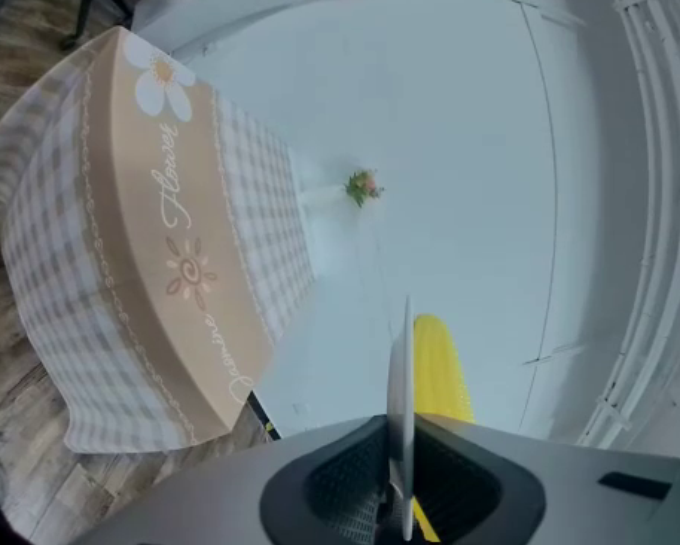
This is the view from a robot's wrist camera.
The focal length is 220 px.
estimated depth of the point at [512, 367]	105.1 centimeters
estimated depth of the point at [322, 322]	114.4 centimeters
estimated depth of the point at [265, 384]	126.7 centimeters
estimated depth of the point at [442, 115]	84.7 centimeters
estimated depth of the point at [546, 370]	102.4 centimeters
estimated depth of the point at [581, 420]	108.6 centimeters
